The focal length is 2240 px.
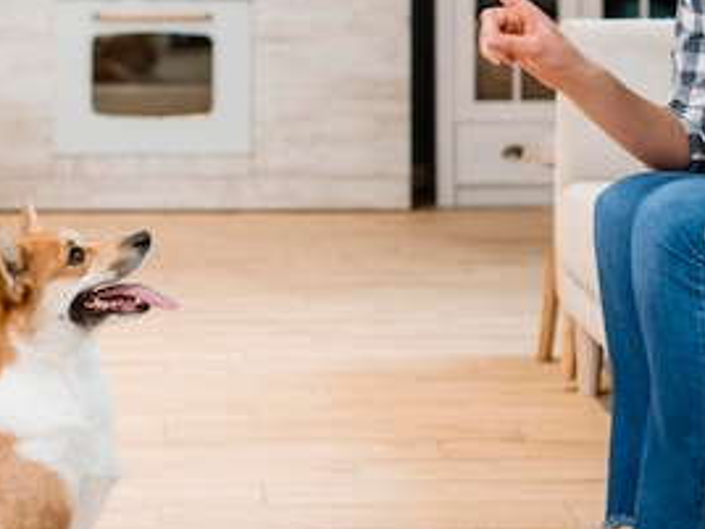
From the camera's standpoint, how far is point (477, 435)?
3529mm

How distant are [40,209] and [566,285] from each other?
3054 millimetres

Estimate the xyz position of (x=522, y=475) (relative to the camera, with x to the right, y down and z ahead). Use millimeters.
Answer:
(245, 304, 3256)

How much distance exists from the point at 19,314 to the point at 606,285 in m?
0.65

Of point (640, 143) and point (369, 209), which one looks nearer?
point (640, 143)

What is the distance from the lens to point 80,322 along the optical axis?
2330mm

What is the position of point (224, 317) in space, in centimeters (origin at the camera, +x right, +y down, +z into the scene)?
(-27, 11, 468)

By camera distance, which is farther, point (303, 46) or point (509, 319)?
point (303, 46)

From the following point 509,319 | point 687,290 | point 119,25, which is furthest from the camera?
point 119,25

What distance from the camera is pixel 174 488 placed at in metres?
3.17

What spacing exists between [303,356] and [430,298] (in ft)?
2.54

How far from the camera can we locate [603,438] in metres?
3.51

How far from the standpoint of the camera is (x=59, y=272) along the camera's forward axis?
7.61 ft

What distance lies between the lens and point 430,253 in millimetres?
5682

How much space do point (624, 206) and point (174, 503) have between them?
35.3 inches

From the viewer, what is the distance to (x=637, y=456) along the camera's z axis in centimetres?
251

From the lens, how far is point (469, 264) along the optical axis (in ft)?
18.0

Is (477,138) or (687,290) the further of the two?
(477,138)

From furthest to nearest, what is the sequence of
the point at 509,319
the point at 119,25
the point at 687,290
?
1. the point at 119,25
2. the point at 509,319
3. the point at 687,290

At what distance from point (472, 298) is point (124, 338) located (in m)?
0.89

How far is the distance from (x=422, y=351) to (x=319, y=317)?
1.50 feet

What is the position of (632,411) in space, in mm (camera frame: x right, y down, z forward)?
(312, 164, 2501)

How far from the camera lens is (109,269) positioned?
230 cm
